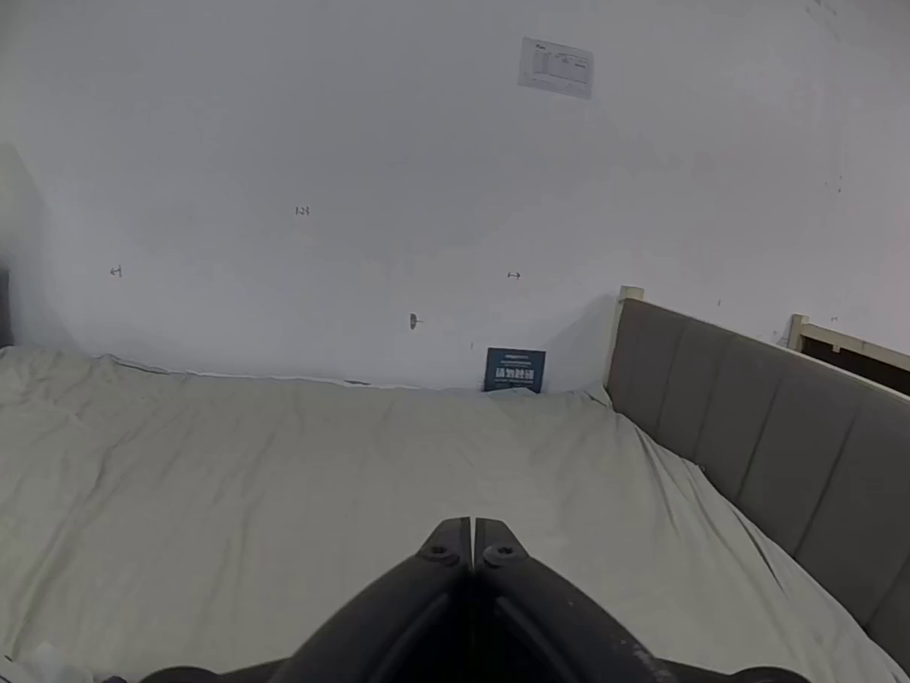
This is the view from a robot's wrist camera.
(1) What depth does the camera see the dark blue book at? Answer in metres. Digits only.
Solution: 1.272
